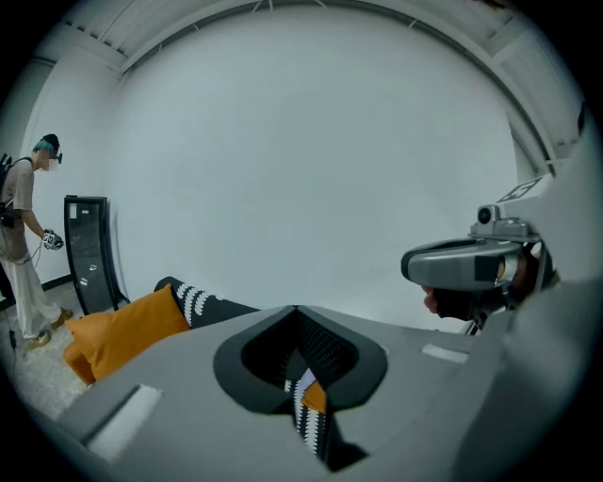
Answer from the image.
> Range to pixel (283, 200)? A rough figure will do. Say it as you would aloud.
four hundred seventy-seven millimetres
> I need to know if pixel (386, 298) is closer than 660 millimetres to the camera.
yes
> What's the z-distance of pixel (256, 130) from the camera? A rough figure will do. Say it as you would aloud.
four hundred forty-six millimetres
